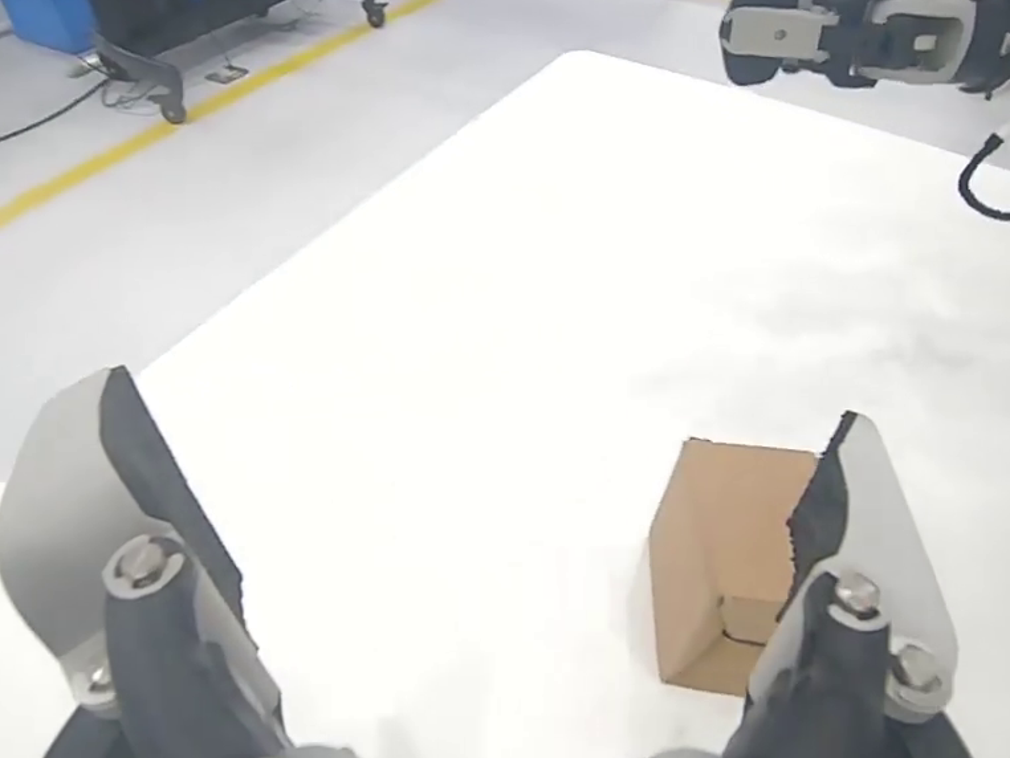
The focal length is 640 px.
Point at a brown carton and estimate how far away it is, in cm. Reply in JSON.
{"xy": [717, 534], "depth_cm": 25.5}
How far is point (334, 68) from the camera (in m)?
2.204
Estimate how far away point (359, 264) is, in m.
0.493
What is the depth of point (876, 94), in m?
2.108
